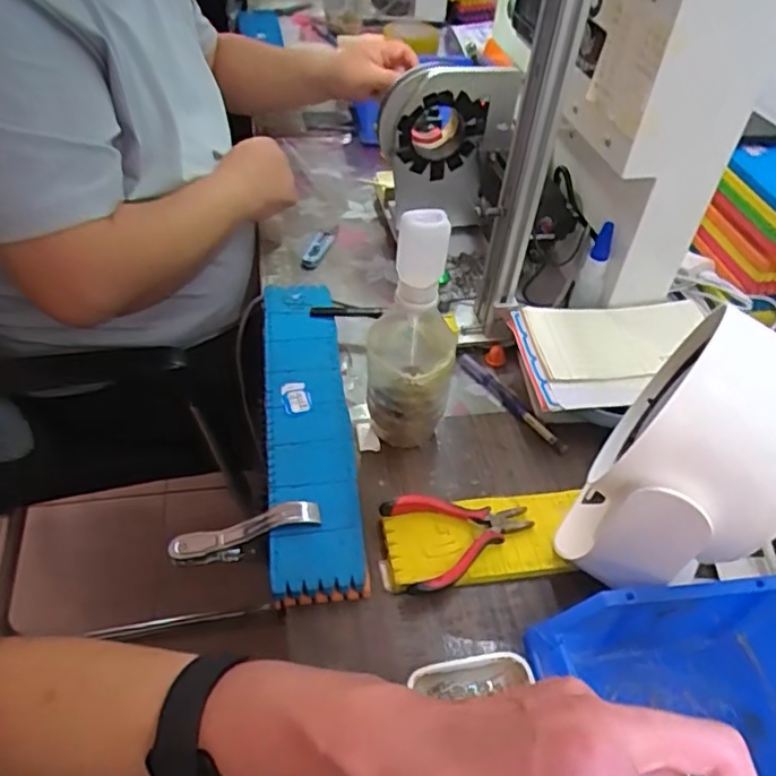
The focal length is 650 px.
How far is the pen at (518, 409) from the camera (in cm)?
63.4
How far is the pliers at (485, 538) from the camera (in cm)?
50.6
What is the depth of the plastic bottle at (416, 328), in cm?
51.9
